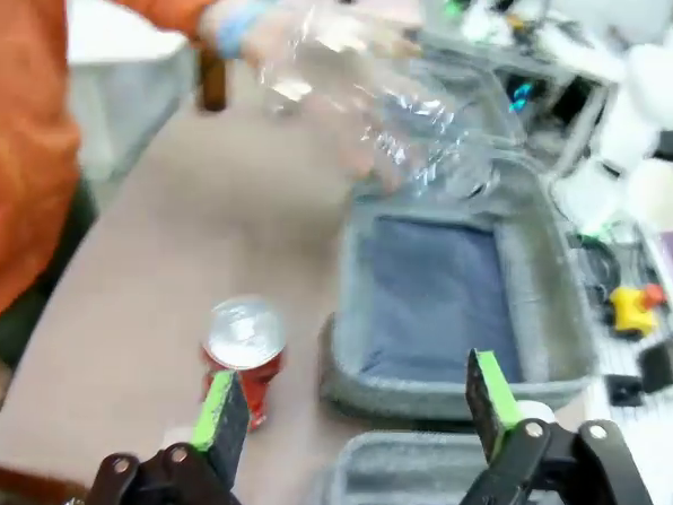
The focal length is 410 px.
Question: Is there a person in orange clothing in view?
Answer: Yes, at the left.

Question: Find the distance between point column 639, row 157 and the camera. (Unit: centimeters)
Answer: Roughly 60.0 cm

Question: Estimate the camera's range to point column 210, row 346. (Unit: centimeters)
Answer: Roughly 24.0 cm

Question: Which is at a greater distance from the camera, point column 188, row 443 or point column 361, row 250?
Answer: Point column 361, row 250

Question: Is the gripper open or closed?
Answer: The gripper is open, with its two fingers spread apart.

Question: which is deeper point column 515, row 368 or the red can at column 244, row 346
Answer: Point column 515, row 368

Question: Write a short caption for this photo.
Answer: A robot gripper hovers over a table with bins and a can while a person handles clear plastic.

